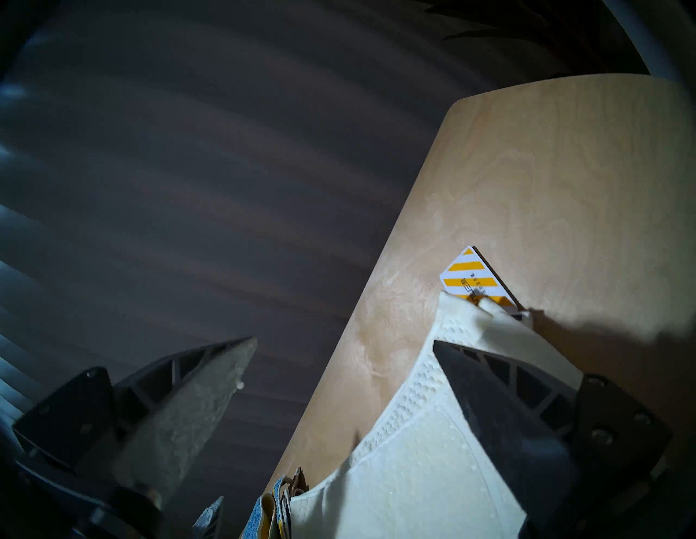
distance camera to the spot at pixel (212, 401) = 3 inches
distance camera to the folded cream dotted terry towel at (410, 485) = 7 inches
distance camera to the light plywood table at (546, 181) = 7 inches
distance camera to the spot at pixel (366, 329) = 14 inches
